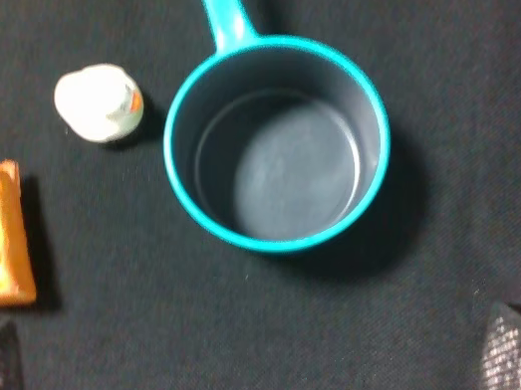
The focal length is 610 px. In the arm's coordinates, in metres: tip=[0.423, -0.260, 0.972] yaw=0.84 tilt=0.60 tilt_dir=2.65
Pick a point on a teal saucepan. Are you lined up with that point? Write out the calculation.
Teal saucepan: pixel (278, 148)
Where the gripper would land, going straight down: (290, 325)
Gap right in the image ≈ -0.005 m
Gap up in the image ≈ 0.102 m
Image right, in the arm's axes = (cos(yaw), sin(yaw)) = (cos(0.84), sin(0.84)) = (0.667, 0.745)
Image up, in the arm's axes = (-sin(yaw), cos(yaw)) = (-0.745, 0.667)
Move = gap right * image right + gap up * image up = -0.005 * (0.667, 0.745) + 0.102 * (-0.745, 0.667) = (-0.079, 0.064) m
Goal = tip + move = (0.423, -0.260) + (-0.079, 0.064) = (0.344, -0.196) m
Length of the move = sqrt((-0.079)^2 + 0.064^2) = 0.102 m
Lined up (within 0.02 m)? 0.102 >= 0.02, so no
